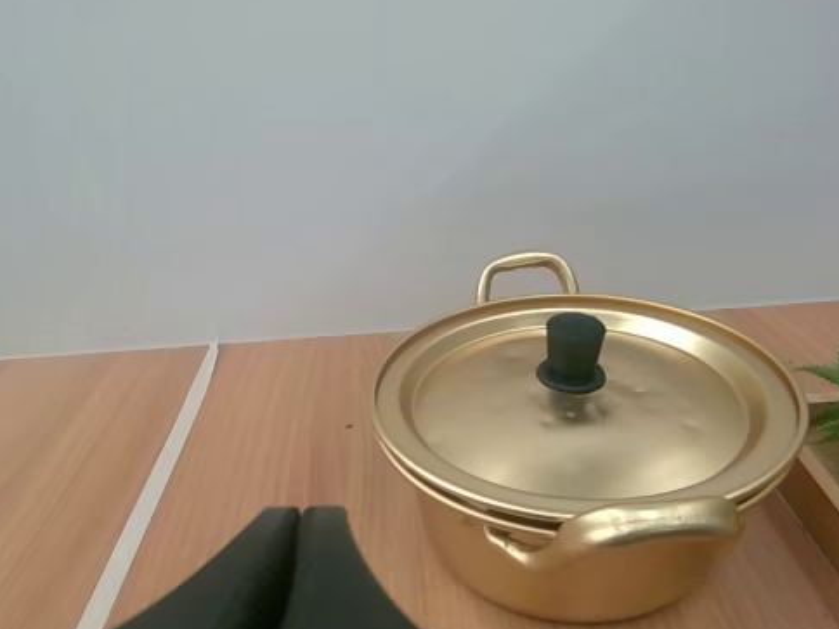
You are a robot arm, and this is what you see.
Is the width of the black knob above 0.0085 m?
yes

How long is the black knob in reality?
I'd guess 0.032 m.

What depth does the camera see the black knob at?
Its depth is about 0.265 m.

